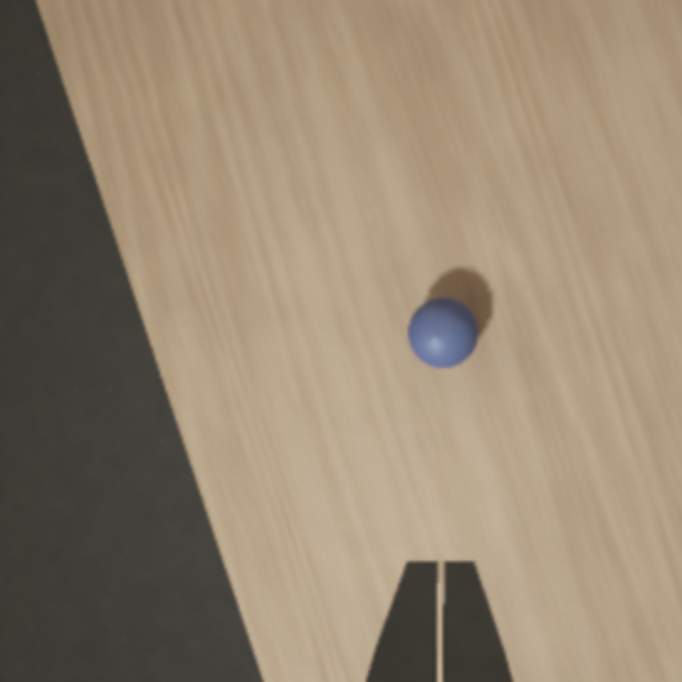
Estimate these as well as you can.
In camera coordinates, the ball located at (443, 332) has a depth of 0.328 m.
The surface at (586, 277) appears at a camera distance of 0.333 m.
The surface at (505, 413) lies at roughly 0.359 m from the camera.
From the viewpoint of this photo, the surface at (576, 653) is 0.359 m away.
The distance separating the ball located at (443, 332) and the surface at (38, 332) is roughly 1.535 m.
The depth of the surface at (206, 85) minus the depth of the surface at (453, 344) comes out to 0.076 m.
